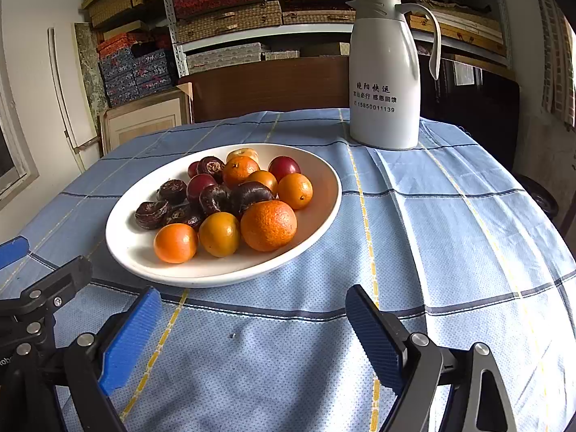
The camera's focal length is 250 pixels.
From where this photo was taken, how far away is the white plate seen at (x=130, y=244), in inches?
9.2 in
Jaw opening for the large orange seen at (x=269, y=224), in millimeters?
45 mm
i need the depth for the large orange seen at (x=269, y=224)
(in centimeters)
19.0 cm
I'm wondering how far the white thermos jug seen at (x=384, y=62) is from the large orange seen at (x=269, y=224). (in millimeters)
340 mm
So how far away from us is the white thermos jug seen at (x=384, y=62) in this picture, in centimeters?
30.0 cm
